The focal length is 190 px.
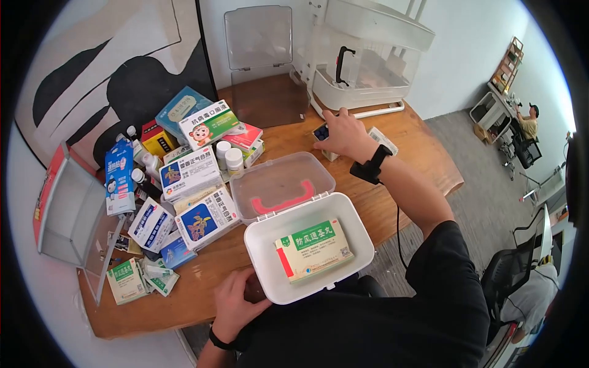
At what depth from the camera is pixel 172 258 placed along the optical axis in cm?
35.2

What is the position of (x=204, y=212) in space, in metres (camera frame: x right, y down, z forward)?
(-0.203, 0.071, 0.381)

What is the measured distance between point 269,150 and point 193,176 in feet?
0.74

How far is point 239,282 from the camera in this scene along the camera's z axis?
0.31 metres

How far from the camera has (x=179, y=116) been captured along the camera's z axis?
42.1 centimetres

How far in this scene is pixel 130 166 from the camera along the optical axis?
33.6cm

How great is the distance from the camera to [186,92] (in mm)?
435

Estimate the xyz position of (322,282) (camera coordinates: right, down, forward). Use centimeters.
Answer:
(5.8, 21.9, 36.1)

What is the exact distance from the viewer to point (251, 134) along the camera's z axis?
47.8cm

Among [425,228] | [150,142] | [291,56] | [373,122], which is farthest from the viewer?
[373,122]

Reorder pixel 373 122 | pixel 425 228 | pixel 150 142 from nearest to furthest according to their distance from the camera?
pixel 425 228
pixel 150 142
pixel 373 122

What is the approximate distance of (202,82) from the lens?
500mm

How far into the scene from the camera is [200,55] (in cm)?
42.7

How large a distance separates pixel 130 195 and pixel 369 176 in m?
0.55

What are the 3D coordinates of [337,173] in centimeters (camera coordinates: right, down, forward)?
(11.8, -1.9, 51.8)

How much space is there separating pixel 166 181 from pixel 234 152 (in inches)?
7.07

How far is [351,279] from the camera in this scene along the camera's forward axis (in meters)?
0.52

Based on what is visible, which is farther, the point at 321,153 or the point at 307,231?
the point at 321,153

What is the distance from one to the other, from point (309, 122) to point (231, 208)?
363mm

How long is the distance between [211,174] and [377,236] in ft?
1.38

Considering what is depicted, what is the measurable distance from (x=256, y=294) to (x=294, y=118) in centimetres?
51.1

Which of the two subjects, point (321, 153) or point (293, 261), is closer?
point (293, 261)

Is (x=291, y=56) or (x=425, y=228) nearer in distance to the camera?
(x=425, y=228)
